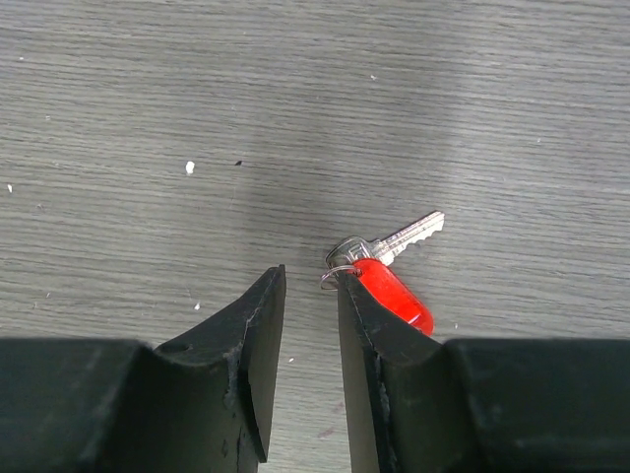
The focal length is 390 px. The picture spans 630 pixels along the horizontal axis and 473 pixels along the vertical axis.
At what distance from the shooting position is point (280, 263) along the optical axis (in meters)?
0.168

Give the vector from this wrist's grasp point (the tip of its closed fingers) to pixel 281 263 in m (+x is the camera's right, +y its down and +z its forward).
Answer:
(-0.013, -0.006, 0.019)

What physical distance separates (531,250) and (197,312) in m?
0.148

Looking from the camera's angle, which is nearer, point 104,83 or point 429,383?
point 429,383

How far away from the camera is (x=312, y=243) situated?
0.542ft

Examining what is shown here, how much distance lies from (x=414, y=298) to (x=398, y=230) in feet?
0.101

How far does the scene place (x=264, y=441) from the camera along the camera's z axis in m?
0.098

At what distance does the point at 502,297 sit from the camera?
167 mm

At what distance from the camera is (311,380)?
0.592 ft

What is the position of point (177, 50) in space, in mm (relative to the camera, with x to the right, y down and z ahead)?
(-54, -72, 150)

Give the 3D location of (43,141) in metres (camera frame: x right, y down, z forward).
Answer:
(-0.115, -0.040, 0.160)

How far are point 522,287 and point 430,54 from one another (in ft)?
0.341

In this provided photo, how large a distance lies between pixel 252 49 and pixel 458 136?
3.44 inches

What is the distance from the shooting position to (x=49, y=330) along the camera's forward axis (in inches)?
7.10

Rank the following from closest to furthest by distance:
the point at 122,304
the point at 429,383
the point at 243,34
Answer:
the point at 429,383
the point at 243,34
the point at 122,304

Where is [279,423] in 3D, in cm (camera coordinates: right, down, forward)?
(-1.8, 9.1, 18.6)

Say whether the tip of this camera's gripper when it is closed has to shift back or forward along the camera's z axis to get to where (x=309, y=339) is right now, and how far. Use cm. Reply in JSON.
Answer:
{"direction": "forward", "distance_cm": 2.6}

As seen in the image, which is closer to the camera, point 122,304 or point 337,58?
point 337,58

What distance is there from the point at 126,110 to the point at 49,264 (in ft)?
0.260

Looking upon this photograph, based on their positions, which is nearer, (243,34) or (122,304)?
(243,34)

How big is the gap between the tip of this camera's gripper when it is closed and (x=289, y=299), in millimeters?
26

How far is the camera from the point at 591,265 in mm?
162

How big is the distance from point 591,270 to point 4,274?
0.855 feet

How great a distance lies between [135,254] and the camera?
170 millimetres

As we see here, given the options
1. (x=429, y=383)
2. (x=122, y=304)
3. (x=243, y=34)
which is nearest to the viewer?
(x=429, y=383)

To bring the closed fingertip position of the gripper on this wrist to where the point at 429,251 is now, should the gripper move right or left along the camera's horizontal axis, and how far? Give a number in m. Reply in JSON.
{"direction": "right", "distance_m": 0.051}

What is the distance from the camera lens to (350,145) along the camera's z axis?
15.5 cm
